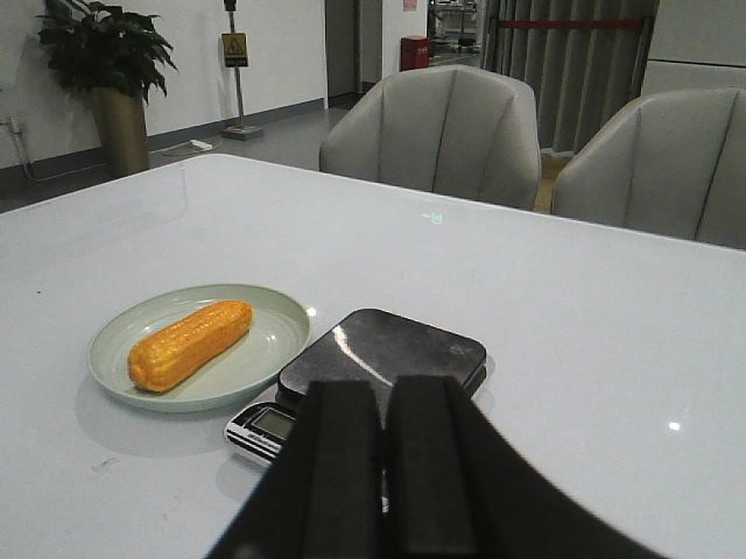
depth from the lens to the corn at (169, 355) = 48.1 cm
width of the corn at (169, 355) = 4.5 cm
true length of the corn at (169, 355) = 12.9 cm
